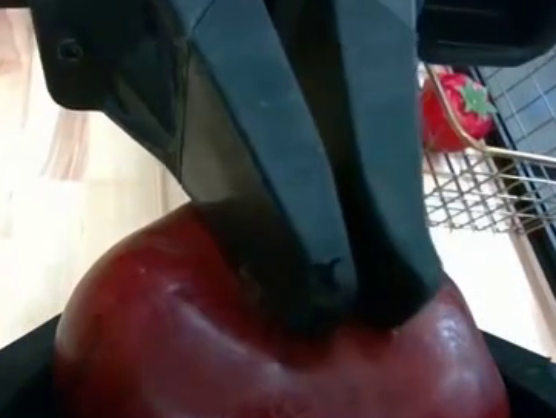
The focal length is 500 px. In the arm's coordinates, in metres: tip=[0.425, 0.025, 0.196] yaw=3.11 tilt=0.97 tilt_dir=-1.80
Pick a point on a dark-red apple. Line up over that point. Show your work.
Dark-red apple: at (278, 384)
Going straight down, the gripper lands at: (261, 327)
Gap right in the image ≈ -0.014 m, ignoring height (the point only appears right of the landing spot because of the viewpoint)
Gap up in the image ≈ -0.025 m
Image right, in the arm's axes = (cos(yaw), sin(yaw)) = (cos(3.11), sin(3.11)) = (-1.000, 0.032)
Image up, in the arm's axes = (-sin(yaw), cos(yaw)) = (-0.032, -1.000)
Move = gap right * image right + gap up * image up = -0.014 * (-1.000, 0.032) + (-0.025) * (-0.032, -1.000) = (0.015, 0.025) m
New position = tip + move = (0.425, 0.025) + (0.015, 0.025) = (0.440, 0.050) m
Length of the move = sqrt(0.015^2 + 0.025^2) = 0.029 m
Lined up before the move (within 0.02 m)? 0.029 >= 0.02, so no
